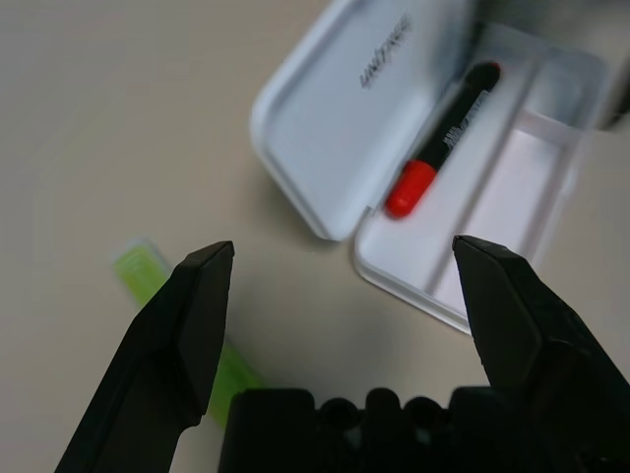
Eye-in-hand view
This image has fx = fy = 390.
The horizontal direction the light green highlighter located at <141, 268> must move in the image to reach the white lid located at <338, 117> is right.
In this photo, the way the marker located at <423, 167> must go, left or right, to reach the light green highlighter located at <141, 268> is left.
Sliding the marker located at <423, 167> over to the light green highlighter located at <141, 268> would move it in the image in this vertical direction: down.
Vertical direction of the white lid located at <338, 117> from the light green highlighter located at <141, 268> in the frame: up
